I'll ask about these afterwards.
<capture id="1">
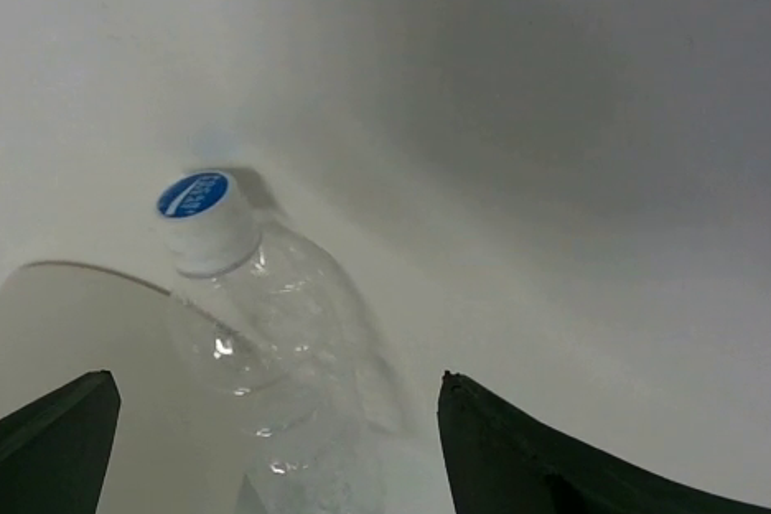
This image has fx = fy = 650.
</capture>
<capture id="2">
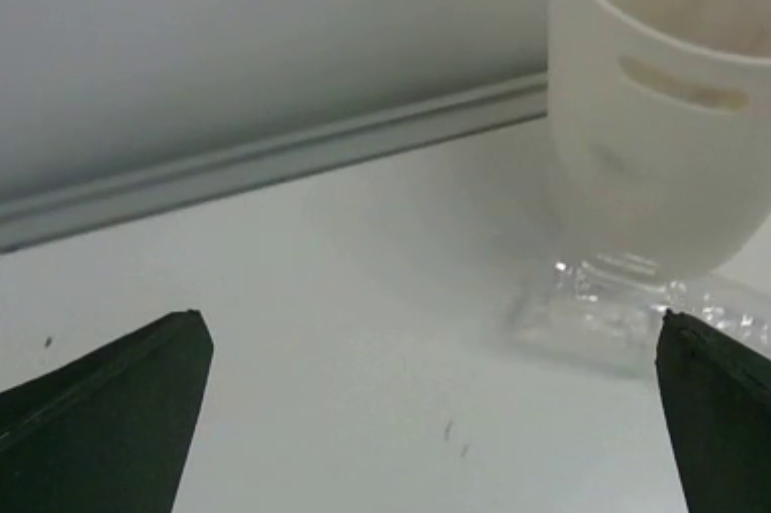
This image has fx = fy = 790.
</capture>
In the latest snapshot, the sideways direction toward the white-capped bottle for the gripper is right.
